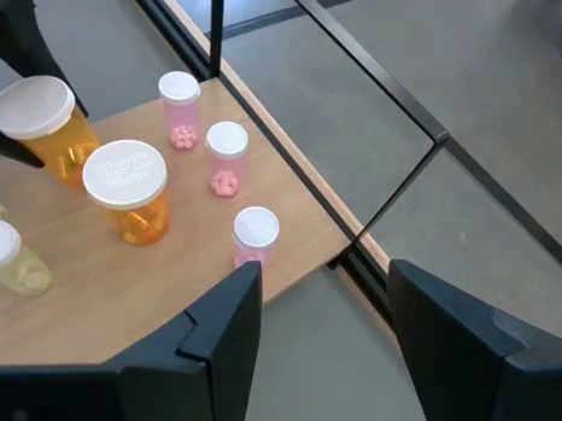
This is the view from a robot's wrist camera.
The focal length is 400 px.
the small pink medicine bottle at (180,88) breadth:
2.3 centimeters
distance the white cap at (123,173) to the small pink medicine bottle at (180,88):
7.7 centimeters
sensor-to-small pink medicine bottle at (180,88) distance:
26.5 centimeters
